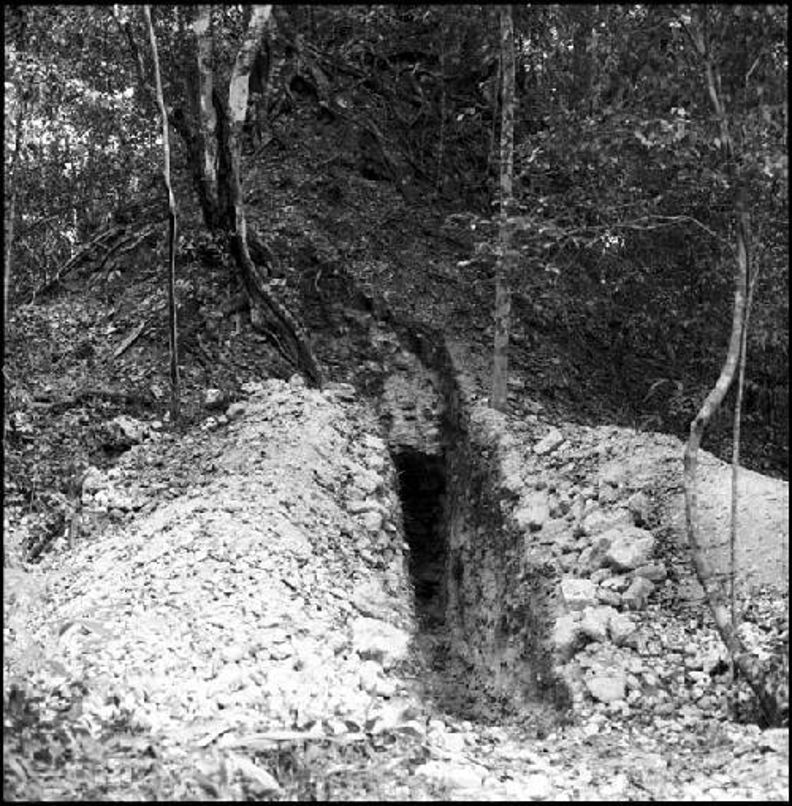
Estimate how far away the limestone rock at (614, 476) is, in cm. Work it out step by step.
Endpoints: (598, 479), (627, 479)
Real size ≈ 32.9 cm
Apparent size = 627 - 598 = 29 px
Focal length ≈ 1040 px
Depth = focal length * real size / apparent size = 1040 * 32.9 / 29 = 1179.9 cm
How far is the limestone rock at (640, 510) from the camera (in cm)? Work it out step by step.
Endpoints: (638, 491), (638, 525)
Real size ≈ 36.8 cm
Apparent size = 525 - 491 = 34 px
Depth = focal length * real size / apparent size = 1040 * 36.8 / 34 = 1125.6 cm
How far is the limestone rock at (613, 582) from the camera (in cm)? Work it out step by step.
Endpoints: (599, 583), (630, 583)
Real size ≈ 30.6 cm
Apparent size = 630 - 599 = 31 px
Depth = focal length * real size / apparent size = 1040 * 30.6 / 31 = 1026.6 cm
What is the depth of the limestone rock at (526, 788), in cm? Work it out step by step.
Endpoints: (506, 789), (552, 785)
Real size ≈ 32.0 cm
Apparent size = sqrt((552 - 506)^2 + (789 - 785)^2) = 46 px
Depth = focal length * real size / apparent size = 1040 * 32.0 / 46 = 723.5 cm
